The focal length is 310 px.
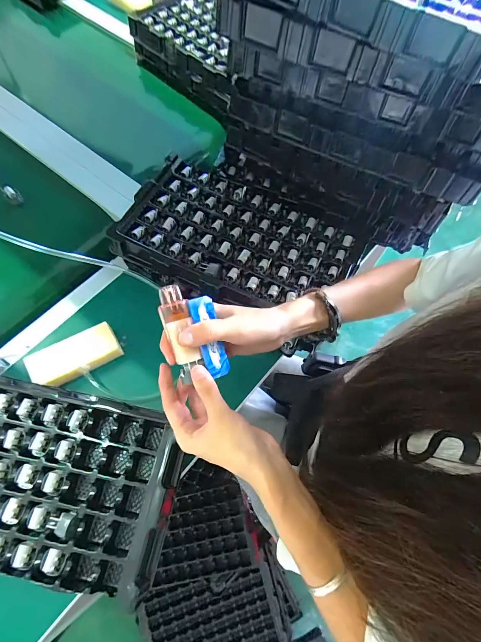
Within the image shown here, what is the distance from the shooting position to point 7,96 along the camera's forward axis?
0.716m

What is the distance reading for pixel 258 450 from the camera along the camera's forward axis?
25.4cm

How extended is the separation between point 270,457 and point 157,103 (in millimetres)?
932

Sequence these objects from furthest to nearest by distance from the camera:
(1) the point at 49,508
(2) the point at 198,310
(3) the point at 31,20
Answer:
(3) the point at 31,20, (1) the point at 49,508, (2) the point at 198,310

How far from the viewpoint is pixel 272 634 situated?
737mm

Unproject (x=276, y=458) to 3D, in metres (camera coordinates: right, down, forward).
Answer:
(0.033, 0.128, 0.263)

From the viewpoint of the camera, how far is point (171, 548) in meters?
0.694

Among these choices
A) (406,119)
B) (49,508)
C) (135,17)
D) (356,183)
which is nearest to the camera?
(49,508)

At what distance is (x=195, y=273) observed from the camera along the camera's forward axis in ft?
1.532

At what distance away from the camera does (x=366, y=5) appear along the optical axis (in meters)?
0.343

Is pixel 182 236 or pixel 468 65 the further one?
pixel 182 236

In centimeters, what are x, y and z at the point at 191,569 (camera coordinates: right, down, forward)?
(-12.2, 61.9, 67.2)

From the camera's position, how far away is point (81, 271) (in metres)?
0.595

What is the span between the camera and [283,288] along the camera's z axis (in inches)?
17.87

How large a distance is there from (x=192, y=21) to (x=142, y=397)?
2.753ft

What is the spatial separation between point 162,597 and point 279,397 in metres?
0.686

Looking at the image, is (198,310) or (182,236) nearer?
(198,310)

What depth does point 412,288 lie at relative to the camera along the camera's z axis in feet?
1.235

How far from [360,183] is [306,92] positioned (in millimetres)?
138

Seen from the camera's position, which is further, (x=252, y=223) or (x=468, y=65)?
(x=252, y=223)

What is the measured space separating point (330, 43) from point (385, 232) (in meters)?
0.264

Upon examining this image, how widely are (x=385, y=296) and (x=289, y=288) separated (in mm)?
129

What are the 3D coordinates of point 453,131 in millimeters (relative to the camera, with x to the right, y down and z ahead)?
(240, -205, 384)
